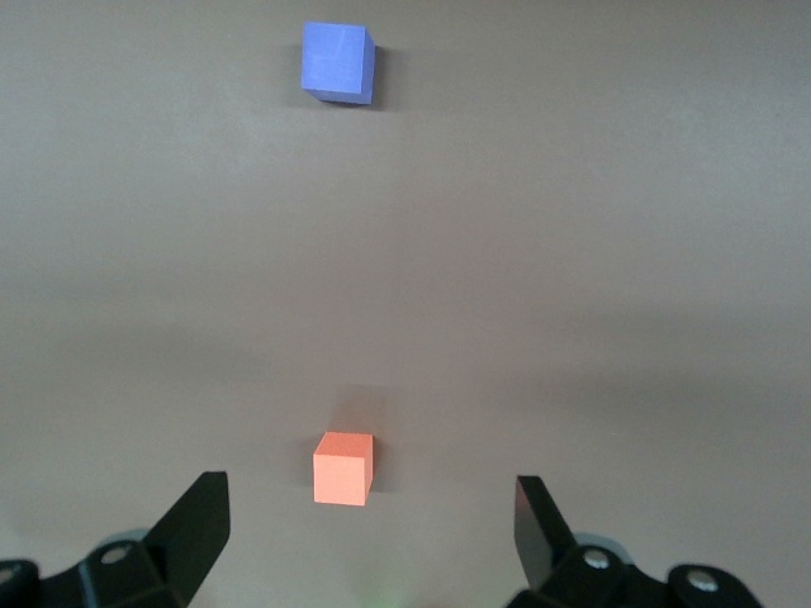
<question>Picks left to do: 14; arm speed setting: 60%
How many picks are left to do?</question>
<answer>14 picks</answer>
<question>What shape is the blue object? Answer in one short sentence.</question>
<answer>The blue object is shaped like a cube.</answer>
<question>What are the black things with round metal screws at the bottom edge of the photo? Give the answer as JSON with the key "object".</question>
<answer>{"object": "gripper fingers"}</answer>
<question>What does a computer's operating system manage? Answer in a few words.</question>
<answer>Its hardware and software</answer>
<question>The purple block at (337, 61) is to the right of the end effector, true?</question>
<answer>no</answer>
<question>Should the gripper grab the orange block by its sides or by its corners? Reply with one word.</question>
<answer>Sides</answer>
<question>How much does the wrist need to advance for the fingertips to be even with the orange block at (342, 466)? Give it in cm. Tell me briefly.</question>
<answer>The orange block at (342, 466) is 38.8 centimeters ahead.</answer>
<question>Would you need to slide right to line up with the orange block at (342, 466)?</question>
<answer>no</answer>
